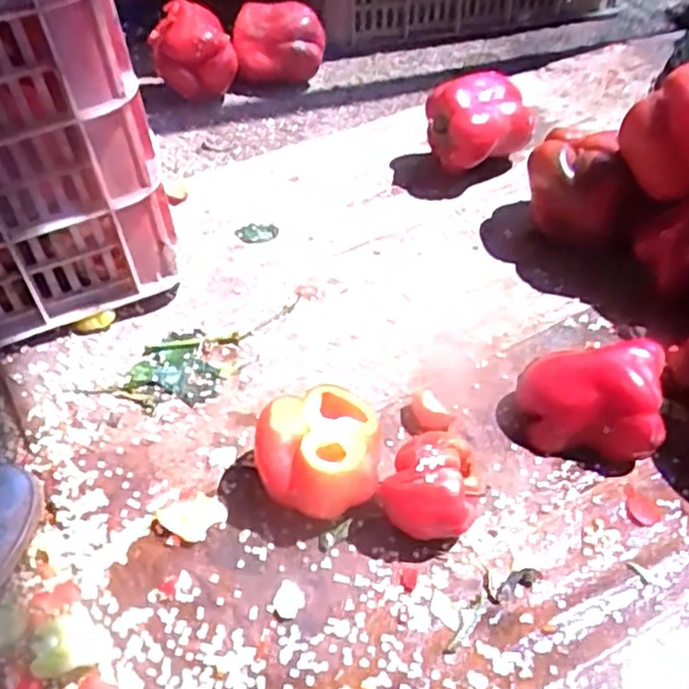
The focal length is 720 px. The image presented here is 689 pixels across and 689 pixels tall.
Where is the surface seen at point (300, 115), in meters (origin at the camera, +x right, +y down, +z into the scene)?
(-0.059, -0.305, 0.963)

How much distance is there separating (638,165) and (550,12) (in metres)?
0.644

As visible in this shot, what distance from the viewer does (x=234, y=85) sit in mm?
1019

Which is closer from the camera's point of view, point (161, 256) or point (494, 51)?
point (161, 256)

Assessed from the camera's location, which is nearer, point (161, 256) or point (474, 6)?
point (161, 256)

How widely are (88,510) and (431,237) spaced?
1.388ft

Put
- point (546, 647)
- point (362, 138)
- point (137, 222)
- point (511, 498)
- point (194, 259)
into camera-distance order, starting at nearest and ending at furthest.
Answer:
point (546, 647), point (511, 498), point (137, 222), point (194, 259), point (362, 138)

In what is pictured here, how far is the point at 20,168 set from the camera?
0.542m

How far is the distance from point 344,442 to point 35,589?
0.238m

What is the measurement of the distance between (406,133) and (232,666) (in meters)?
0.636

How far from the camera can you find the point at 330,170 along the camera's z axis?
0.830 m

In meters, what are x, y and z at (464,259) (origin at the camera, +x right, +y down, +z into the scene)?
(0.120, -0.085, 0.724)

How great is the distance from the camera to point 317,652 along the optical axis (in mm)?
455

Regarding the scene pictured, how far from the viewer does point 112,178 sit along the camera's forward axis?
1.900 ft

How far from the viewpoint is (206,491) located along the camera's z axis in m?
0.540

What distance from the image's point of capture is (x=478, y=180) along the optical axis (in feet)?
2.645

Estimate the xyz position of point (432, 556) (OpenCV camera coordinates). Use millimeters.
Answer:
(60, 146, 497)

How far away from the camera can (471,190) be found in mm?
790

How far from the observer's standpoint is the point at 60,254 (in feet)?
1.979

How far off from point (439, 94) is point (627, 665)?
1.915ft

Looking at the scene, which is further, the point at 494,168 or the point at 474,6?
the point at 474,6

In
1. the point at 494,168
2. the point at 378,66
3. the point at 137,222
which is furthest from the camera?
the point at 378,66

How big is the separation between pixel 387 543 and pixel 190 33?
73.2 cm
